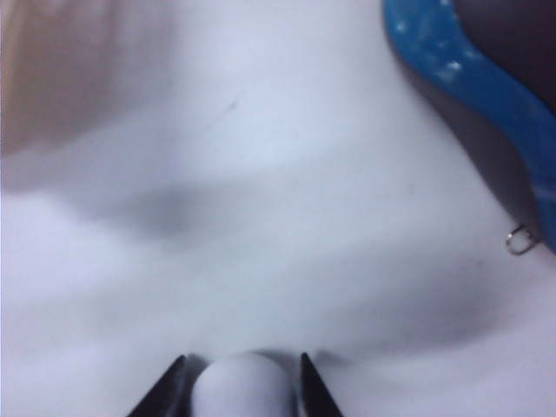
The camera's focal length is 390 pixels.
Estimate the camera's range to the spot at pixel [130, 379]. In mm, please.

It's 100 millimetres away.

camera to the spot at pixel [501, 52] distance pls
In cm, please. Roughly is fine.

7 centimetres or so.

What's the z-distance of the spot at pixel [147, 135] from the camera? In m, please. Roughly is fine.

Estimated at 0.09 metres.

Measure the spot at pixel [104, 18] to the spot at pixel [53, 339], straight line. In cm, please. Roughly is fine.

Roughly 7 centimetres.

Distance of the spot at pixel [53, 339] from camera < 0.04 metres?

nope

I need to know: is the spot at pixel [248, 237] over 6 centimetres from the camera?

yep

